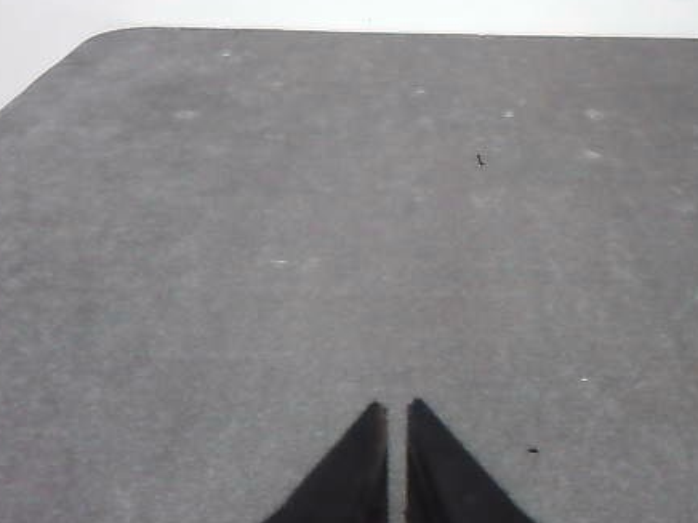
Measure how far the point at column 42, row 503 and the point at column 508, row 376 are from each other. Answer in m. 0.179 m
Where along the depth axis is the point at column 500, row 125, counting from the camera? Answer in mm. 518 mm
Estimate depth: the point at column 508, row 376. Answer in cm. 30.2 cm
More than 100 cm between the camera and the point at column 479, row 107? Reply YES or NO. NO
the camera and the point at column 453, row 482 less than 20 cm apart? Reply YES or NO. YES
